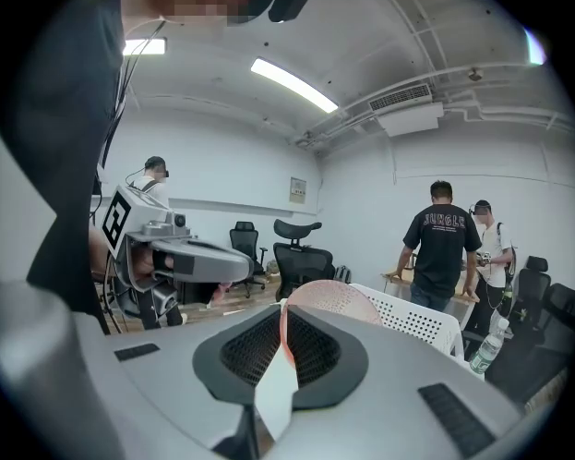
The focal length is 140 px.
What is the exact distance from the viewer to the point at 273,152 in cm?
281.0

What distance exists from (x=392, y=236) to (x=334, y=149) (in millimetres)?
2368

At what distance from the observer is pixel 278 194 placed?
2968mm

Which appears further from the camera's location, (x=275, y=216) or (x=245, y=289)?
(x=275, y=216)

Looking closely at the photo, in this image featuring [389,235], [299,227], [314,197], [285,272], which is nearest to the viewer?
[299,227]

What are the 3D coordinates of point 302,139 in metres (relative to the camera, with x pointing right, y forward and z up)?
(0.336, 2.830, 2.046)

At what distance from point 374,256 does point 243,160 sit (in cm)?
312.1

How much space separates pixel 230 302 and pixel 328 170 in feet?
11.691

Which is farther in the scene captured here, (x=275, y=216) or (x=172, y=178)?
(x=275, y=216)

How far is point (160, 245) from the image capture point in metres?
0.110

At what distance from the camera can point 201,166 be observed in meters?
2.088

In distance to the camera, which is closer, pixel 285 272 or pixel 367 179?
pixel 285 272

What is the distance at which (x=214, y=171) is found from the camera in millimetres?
2219

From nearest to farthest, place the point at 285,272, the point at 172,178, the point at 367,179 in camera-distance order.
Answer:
the point at 285,272 < the point at 172,178 < the point at 367,179

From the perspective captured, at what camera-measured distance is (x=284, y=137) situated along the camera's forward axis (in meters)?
2.913

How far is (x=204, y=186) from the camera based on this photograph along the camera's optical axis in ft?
7.067

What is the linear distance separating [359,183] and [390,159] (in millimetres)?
783

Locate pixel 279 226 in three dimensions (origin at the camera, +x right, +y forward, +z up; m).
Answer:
(-0.062, 1.028, 0.024)

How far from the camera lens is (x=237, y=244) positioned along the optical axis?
2.419 m

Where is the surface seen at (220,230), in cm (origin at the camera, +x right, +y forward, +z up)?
(-125.7, 244.8, -0.3)

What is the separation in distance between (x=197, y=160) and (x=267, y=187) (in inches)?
55.30

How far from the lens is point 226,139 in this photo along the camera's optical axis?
2.251m

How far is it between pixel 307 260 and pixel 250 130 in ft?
9.266
